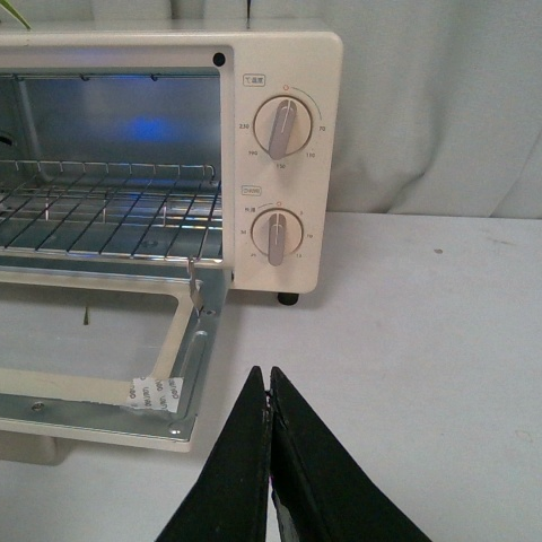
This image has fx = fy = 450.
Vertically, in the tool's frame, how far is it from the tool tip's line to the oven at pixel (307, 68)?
Up: 4.5cm

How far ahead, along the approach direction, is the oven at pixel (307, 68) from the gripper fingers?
20.6cm

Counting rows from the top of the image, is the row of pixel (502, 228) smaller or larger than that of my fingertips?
Smaller

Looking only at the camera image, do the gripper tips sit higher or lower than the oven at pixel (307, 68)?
Lower

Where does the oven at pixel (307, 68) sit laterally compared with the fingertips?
Right: 4.3cm

